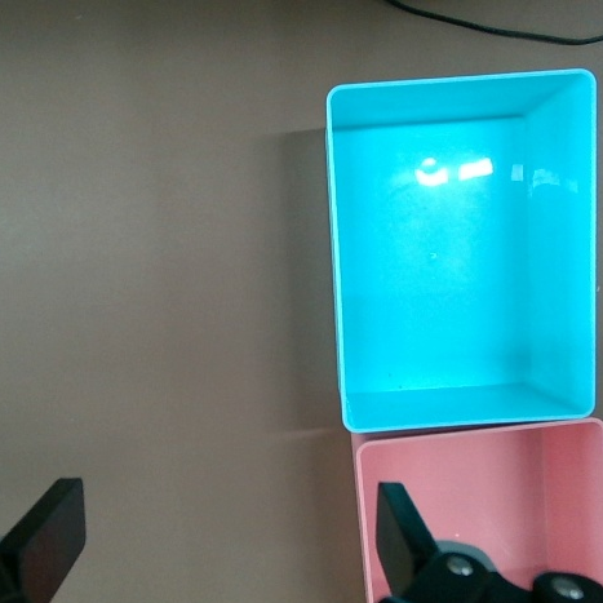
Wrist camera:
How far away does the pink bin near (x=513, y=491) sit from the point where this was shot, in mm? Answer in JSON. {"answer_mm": 571}
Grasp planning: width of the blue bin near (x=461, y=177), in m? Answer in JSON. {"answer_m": 0.248}
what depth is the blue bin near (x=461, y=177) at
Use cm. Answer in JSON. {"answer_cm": 54.6}
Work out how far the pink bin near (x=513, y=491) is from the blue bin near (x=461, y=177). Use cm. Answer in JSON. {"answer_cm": 36.2}
